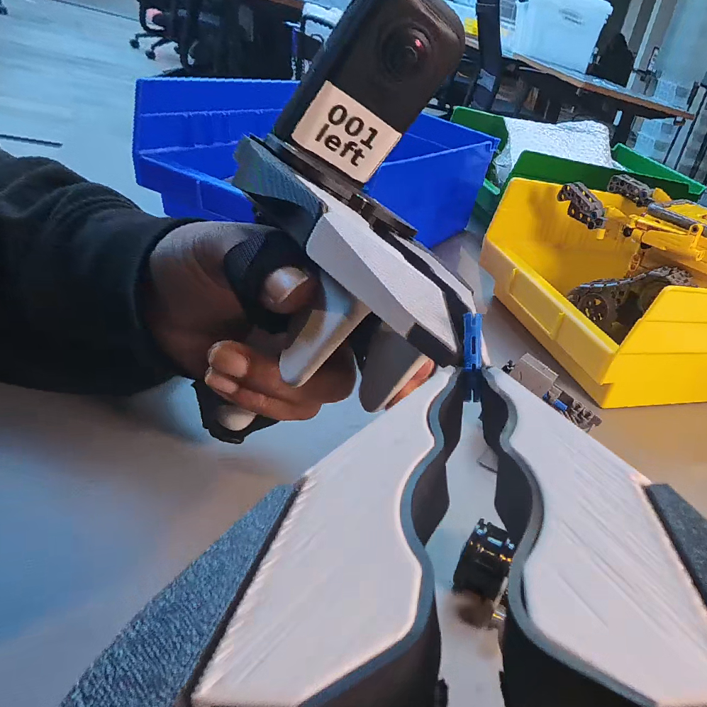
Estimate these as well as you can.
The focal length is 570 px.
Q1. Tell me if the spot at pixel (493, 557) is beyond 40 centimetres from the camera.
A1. No

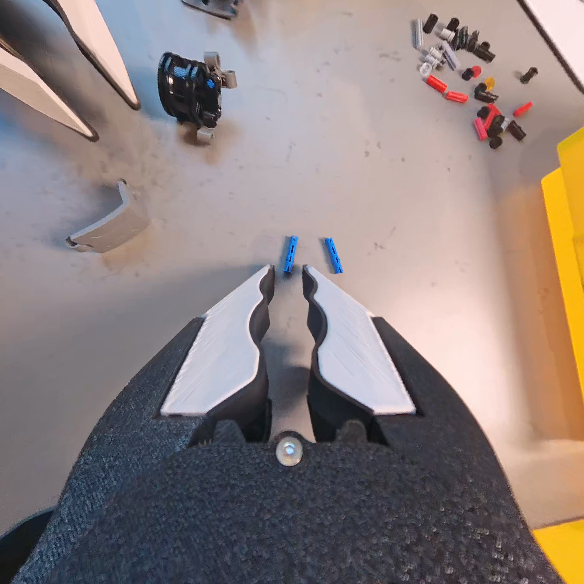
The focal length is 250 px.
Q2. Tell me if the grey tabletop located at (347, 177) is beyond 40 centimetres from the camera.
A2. No

